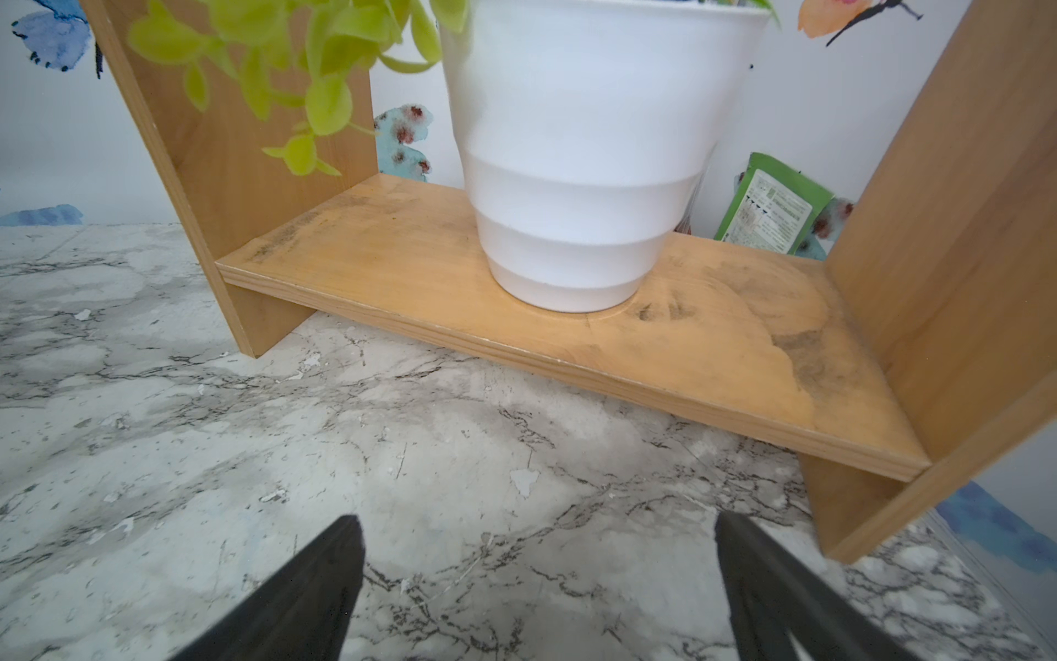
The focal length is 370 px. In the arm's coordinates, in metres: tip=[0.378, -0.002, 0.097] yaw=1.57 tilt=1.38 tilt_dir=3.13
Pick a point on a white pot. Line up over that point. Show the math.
White pot: at (577, 171)
Where the gripper would land: (515, 652)
Error right in the image ~ 0.010 m
Error up in the image ~ 0.091 m
Image right, in the arm's axes = (cos(yaw), sin(yaw)) = (cos(1.57), sin(1.57)) = (0.001, 1.000)
Image up, in the arm's axes = (-sin(yaw), cos(yaw)) = (-1.000, 0.001)
Move = error right * image right + error up * image up = 0.010 * (0.001, 1.000) + 0.091 * (-1.000, 0.001) = (-0.091, 0.010) m
Goal = tip + move = (0.378, -0.002) + (-0.091, 0.010) = (0.287, 0.008) m
Distance to move = sqrt((-0.091)**2 + 0.010**2) = 0.092 m
Lined up before the move (within 0.02 m)? 0.092 >= 0.02, so no
